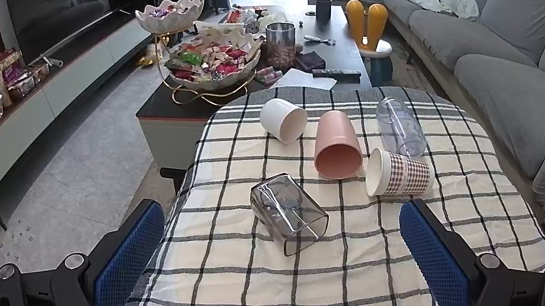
If one person said the white cup at (x=283, y=120) is left of the checked paper cup at (x=399, y=173) and another said the checked paper cup at (x=399, y=173) is left of the white cup at (x=283, y=120), which claim would be wrong, the second claim or the first claim?
Answer: the second claim
If you numbered the white cup at (x=283, y=120) and the checked paper cup at (x=399, y=173) from left to right, which would get number 1: the white cup at (x=283, y=120) or the checked paper cup at (x=399, y=173)?
Answer: the white cup
